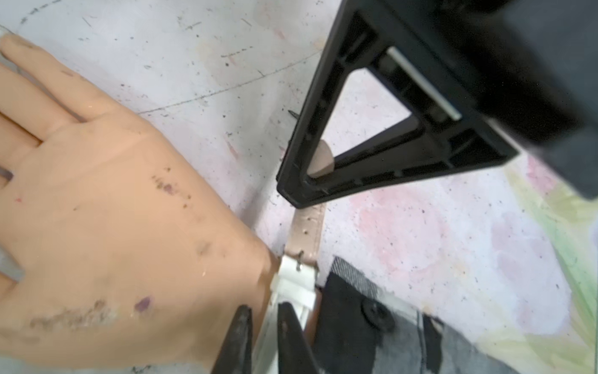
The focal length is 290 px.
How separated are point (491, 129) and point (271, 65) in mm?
125

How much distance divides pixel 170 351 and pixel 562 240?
0.266 metres

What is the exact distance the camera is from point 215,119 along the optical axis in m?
0.152

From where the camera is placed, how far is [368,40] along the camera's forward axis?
77 mm

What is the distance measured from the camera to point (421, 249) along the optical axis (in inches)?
7.34

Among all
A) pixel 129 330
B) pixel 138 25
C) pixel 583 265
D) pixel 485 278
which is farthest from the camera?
pixel 583 265

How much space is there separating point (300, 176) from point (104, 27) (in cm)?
13.1

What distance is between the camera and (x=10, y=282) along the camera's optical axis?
0.095 metres

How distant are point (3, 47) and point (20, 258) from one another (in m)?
0.088

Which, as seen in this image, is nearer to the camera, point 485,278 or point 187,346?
point 187,346

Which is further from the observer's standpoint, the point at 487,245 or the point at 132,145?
the point at 487,245

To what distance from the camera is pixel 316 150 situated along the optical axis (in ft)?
0.371

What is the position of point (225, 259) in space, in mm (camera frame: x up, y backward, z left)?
(-26, -109, 29)

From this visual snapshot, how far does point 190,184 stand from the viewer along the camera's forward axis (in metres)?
0.112

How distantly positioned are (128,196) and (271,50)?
12.0cm

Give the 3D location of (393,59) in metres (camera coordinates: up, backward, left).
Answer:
(0.033, -0.079, -0.025)

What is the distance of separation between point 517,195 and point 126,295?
0.250 meters

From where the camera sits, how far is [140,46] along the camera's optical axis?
14.2 centimetres

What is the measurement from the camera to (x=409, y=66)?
0.077 meters

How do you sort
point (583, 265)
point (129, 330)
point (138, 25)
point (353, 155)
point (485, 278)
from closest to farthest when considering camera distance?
point (129, 330) < point (353, 155) < point (138, 25) < point (485, 278) < point (583, 265)

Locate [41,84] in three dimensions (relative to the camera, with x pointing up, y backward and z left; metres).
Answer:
(0.041, -0.107, 0.110)

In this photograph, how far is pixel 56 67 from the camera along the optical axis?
107 millimetres
